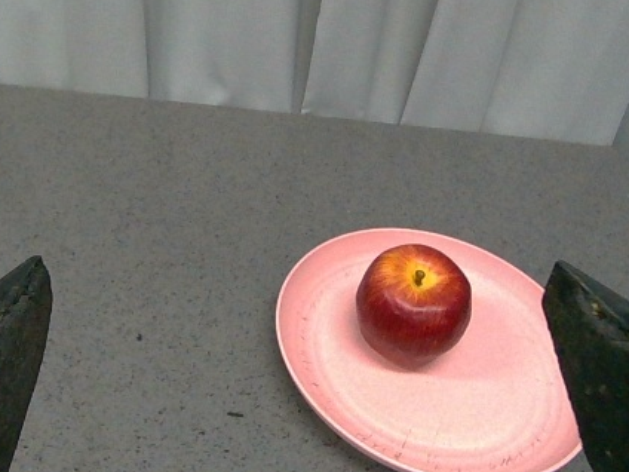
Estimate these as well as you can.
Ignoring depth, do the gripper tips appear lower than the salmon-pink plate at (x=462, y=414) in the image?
No.
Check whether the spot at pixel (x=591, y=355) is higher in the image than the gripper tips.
No.
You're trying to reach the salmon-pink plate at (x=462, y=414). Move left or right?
Relative to the gripper, the salmon-pink plate is on the right.
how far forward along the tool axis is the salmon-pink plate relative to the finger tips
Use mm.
In the pointing direction, the distance still to close between the jaws and the salmon-pink plate is 183 mm.
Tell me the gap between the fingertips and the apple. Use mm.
The distance from the fingertips to the apple is 320 mm.
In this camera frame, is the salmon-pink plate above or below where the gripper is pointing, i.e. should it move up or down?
To face the salmon-pink plate head-on, the arm should shift in its camera frame down.
